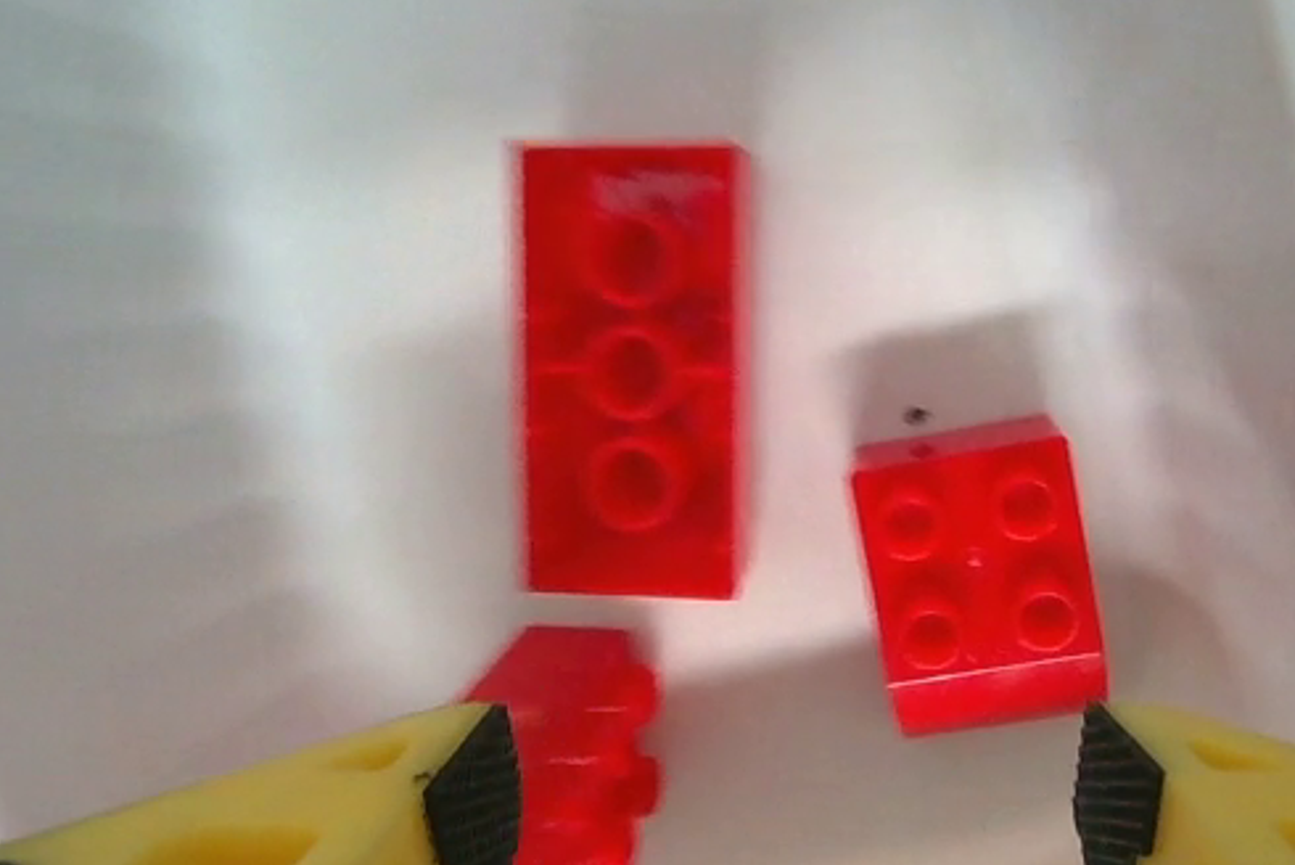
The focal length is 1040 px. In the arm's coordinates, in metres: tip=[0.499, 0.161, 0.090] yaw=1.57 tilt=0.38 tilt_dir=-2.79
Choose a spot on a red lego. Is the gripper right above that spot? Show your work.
Red lego: at (971, 535)
Where the gripper would land: (850, 571)
Offset right in the image ~ 0.017 m
Offset up in the image ~ 0.006 m
Image right, in the arm's axes = (cos(yaw), sin(yaw)) = (cos(1.57), sin(1.57)) = (0.001, 1.000)
Image up, in the arm's axes = (-sin(yaw), cos(yaw)) = (-1.000, 0.001)
Move = offset right * image right + offset up * image up = 0.017 * (0.001, 1.000) + 0.006 * (-1.000, 0.001) = (-0.006, 0.017) m
Goal = tip + move = (0.499, 0.161) + (-0.006, 0.017) = (0.493, 0.178) m
Length of the move = sqrt((-0.006)**2 + 0.017**2) = 0.018 m
Lined up (within 0.02 m)? 0.018 < 0.02, so yes
